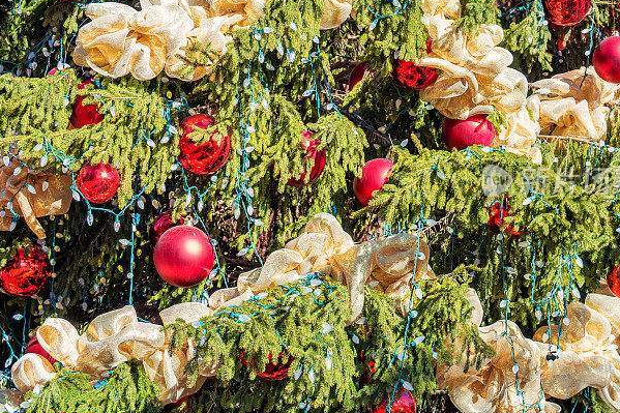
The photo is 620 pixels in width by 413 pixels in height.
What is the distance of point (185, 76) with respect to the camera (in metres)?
2.08

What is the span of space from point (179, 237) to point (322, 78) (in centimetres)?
75

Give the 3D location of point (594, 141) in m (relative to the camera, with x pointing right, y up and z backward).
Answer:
(1.03, 0.24, -2.53)

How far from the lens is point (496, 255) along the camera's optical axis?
6.97 feet

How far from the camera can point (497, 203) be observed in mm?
1894

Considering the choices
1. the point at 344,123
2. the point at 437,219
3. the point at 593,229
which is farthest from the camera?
the point at 437,219

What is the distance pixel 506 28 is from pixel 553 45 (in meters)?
0.49

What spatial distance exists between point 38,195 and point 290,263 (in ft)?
2.76

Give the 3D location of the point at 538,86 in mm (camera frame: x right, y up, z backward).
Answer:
(860, 452, -2609)

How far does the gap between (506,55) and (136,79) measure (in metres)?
1.17

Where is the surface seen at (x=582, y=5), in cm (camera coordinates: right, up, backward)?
(96, 71, -243)

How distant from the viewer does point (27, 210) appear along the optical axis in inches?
85.1

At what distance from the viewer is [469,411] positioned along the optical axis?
6.75 feet

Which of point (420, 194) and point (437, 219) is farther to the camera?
point (437, 219)

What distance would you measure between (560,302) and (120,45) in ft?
4.91

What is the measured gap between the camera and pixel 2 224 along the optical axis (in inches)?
89.8

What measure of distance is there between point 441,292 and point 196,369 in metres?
0.69

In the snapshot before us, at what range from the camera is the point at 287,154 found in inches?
83.8

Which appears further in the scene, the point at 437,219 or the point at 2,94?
the point at 437,219

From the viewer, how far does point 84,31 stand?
2.05m

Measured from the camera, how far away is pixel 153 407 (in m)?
1.94

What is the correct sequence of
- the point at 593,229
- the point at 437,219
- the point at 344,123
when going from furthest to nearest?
the point at 437,219
the point at 344,123
the point at 593,229
